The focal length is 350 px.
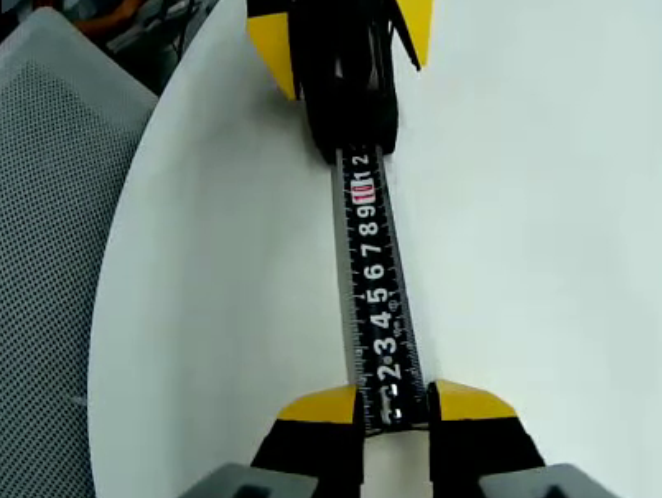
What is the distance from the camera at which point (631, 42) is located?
0.19 m

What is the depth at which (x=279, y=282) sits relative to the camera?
0.16 meters

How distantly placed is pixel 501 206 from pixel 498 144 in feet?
0.14

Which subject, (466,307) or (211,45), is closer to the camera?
(466,307)

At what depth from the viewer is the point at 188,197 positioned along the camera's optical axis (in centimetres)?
20.3

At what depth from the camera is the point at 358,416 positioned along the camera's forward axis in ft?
0.30

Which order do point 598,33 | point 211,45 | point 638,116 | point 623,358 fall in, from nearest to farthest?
point 623,358
point 638,116
point 598,33
point 211,45

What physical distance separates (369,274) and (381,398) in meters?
0.05

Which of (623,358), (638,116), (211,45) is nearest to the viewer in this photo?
(623,358)

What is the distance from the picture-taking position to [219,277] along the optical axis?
0.17m

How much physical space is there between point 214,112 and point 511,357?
24.4 centimetres

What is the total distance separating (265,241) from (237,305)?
0.04 m

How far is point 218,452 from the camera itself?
0.433 ft

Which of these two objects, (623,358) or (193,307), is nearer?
(623,358)

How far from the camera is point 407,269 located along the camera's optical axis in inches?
5.92

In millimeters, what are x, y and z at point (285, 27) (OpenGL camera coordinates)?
(-27, 104, -142)

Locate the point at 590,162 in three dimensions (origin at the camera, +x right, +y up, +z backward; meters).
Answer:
(0.143, 0.047, -0.151)

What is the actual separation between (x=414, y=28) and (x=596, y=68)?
0.17m

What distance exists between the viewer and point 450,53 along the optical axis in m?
0.22

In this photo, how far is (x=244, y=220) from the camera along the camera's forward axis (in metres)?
0.18

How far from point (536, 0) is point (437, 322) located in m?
0.34

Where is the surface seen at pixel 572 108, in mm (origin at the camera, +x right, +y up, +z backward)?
(152, 90, -171)

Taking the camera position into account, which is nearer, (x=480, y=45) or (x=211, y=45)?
(x=480, y=45)
